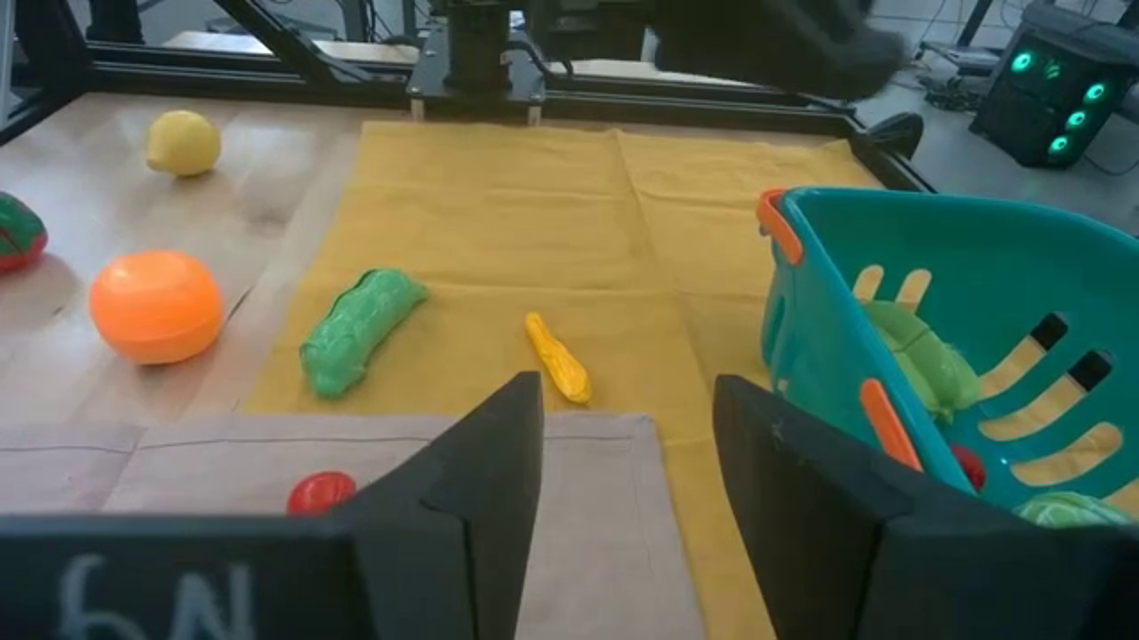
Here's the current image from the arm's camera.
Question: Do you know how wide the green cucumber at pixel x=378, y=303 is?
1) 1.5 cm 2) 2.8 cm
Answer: 2

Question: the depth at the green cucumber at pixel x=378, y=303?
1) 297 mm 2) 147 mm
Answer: 1

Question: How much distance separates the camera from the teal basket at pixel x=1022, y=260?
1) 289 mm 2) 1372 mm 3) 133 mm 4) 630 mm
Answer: 1

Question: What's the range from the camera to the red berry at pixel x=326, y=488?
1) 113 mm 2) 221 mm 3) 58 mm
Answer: 2

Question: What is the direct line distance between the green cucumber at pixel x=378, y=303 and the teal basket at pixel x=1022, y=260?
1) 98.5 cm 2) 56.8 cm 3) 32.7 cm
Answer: 3

